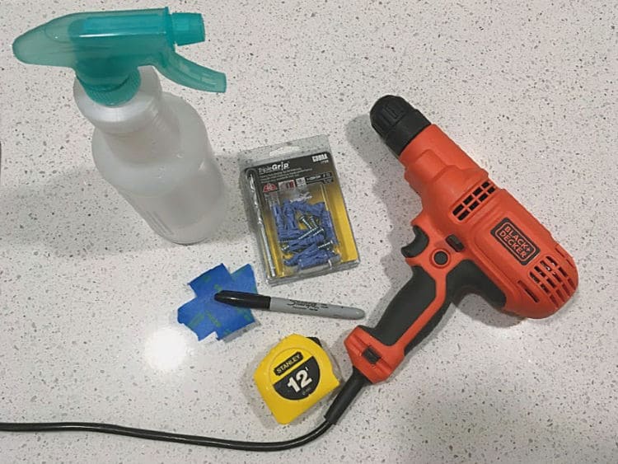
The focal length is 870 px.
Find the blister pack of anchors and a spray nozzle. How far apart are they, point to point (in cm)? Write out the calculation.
Blister pack of anchors: at (297, 209), depth ≈ 80.1 cm
Spray nozzle: at (119, 50), depth ≈ 57.5 cm
Difference across the image ≈ 15.2 cm
Depth difference = 80.1 − 57.5 = 22.6 cm
Total distance = √(difference across the image² + depth difference²) = √(15.2² + 22.6²) = 27.2 cm
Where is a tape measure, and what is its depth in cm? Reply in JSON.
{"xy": [294, 377], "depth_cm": 74.3}
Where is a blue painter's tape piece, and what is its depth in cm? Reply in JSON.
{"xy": [214, 310], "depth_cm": 77.8}
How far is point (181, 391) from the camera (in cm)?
76.9
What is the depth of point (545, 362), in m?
0.782
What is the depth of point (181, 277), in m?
0.795
